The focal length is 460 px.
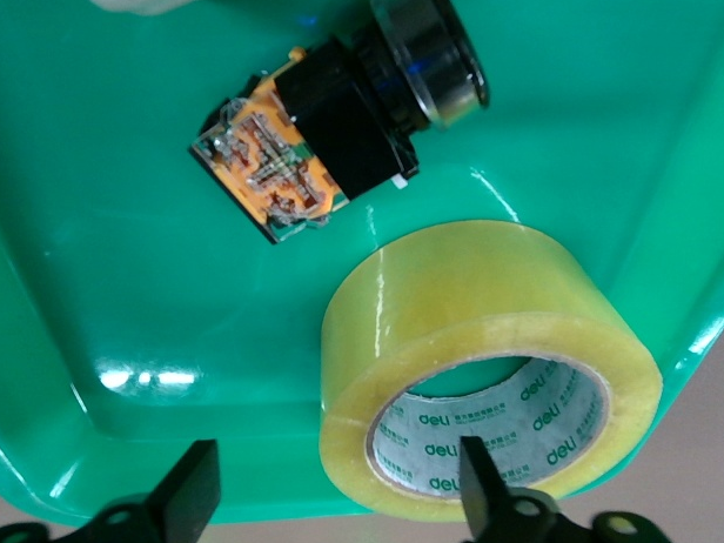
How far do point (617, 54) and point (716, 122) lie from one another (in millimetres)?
41

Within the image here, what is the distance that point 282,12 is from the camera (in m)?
0.111

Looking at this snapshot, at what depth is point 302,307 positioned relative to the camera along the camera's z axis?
6.62 inches

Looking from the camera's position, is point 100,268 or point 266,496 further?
point 266,496

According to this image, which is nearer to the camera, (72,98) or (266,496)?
(72,98)

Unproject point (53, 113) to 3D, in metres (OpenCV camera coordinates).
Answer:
(-0.082, -0.042, 0.122)

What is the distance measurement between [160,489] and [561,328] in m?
0.116

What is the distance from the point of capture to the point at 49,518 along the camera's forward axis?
18.6cm

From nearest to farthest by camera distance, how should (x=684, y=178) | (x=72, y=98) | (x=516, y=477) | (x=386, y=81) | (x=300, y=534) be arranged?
(x=386, y=81) → (x=72, y=98) → (x=684, y=178) → (x=516, y=477) → (x=300, y=534)

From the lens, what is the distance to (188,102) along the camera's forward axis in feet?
0.402

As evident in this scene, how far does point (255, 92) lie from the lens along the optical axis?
4.10 inches

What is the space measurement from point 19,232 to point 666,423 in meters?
0.299

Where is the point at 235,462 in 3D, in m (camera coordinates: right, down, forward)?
(-0.058, 0.087, 0.206)

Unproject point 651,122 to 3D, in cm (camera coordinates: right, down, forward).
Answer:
(8.7, -4.5, 13.5)

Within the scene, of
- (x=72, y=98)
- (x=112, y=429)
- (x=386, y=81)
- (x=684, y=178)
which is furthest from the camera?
(x=112, y=429)

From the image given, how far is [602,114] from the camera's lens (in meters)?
0.133

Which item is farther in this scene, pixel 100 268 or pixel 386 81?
pixel 100 268

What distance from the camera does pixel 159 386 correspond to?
0.187 m

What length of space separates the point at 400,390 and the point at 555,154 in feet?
0.282

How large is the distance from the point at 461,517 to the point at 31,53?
206 mm

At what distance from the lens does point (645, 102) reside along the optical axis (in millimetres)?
131

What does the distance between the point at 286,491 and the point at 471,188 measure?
15.5 cm

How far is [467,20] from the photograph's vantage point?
11.5 cm
